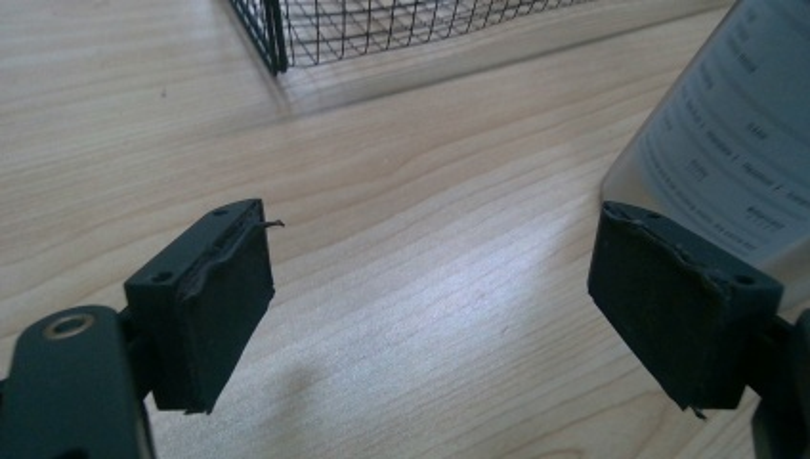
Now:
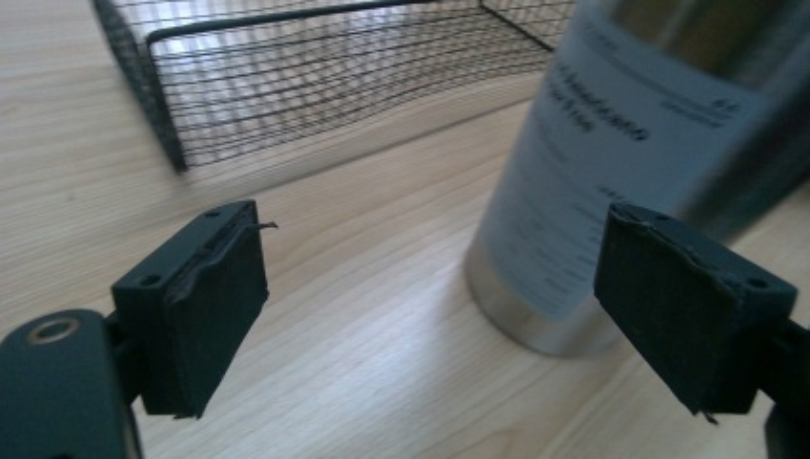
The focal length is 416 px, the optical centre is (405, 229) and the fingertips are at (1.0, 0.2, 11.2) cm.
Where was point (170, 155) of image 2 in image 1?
[266, 59]
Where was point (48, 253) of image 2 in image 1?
[143, 148]
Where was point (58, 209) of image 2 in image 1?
[151, 104]
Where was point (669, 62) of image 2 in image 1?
out of view
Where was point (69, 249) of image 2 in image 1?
[164, 146]
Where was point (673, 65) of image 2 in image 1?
out of view
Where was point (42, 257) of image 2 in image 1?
[137, 151]
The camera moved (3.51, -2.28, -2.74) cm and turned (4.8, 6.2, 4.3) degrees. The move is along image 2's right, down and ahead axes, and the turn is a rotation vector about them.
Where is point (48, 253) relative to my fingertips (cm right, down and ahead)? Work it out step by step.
Same point in image 1: (143, 148)
Lens distortion: small
Without the rotation = (143, 148) rotated by (-4.8, -6.2, -4.3) degrees = (74, 202)
Disparity in y = 202 - 253 = -51 px
Pixels from centre = 202 - 229 = -27 px
Depth = (focal length * move down - pixels from centre * move ahead) / disparity = (416 * (-2.28) - (-27) * (-2.74)) / (-51) = (-948.48 - 73.98) / (-51) = -1022.46 / (-51) = 20.0 cm
Right of the camera = (x - centre x) * depth / focal length = (48 - 405) * 20.0 / 416 = -17.2 cm
Down from the camera = (y - centre y) * depth / focal length = (253 - 229) * 20.0 / 416 = 1.2 cm
Offset = (right, down, depth) - fingertips = (-17.2, 1.2, 20.0) - (1.0, 0.2, 11.2) = (-18.2, 1.0, 8.8) cm
Would the fingertips close on that exact spot? no
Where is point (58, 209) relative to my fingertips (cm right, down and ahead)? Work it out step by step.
Same point in image 1: (151, 104)
Lens distortion: small
Without the rotation = (151, 104) rotated by (-4.8, -6.2, -4.3) degrees = (83, 155)
Disparity in y = 155 - 209 = -54 px
Pixels from centre = 155 - 229 = -74 px
Depth = (focal length * move down - pixels from centre * move ahead) / disparity = (416 * (-2.28) - (-74) * (-2.74)) / (-54) = (-948.48 - 202.76) / (-54) = -1151.24 / (-54) = 21.3 cm
Right of the camera ≈ -18.0 cm
Down from the camera ≈ -1.1 cm
Offset = (right, down, depth) - fingertips = (-18.0, -1.1, 21.3) - (1.0, 0.2, 11.2) = (-19.0, -1.3, 10.1) cm
Would the fingertips close on that exact spot? no
